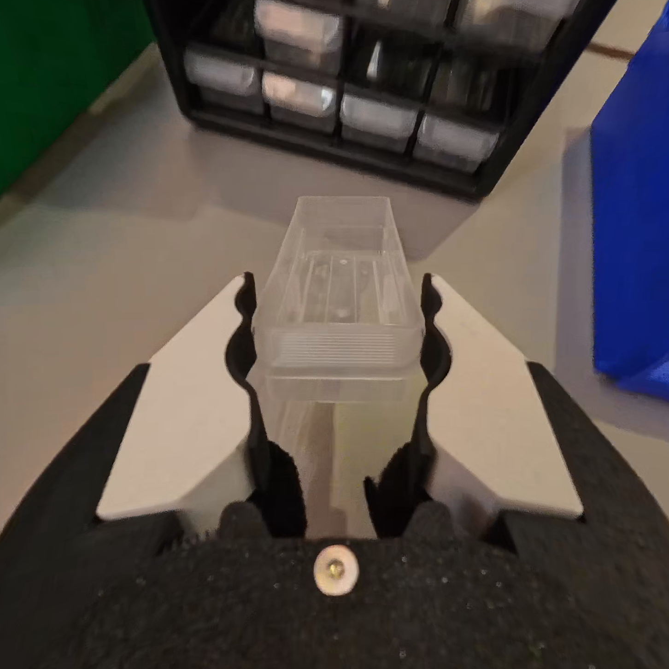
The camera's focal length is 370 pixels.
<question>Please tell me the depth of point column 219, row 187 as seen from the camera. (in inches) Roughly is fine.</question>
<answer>12 in</answer>
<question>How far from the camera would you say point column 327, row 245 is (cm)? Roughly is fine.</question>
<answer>21 cm</answer>
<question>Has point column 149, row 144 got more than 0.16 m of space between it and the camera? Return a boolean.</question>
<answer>true</answer>
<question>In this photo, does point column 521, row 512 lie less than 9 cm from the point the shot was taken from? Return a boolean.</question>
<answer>true</answer>
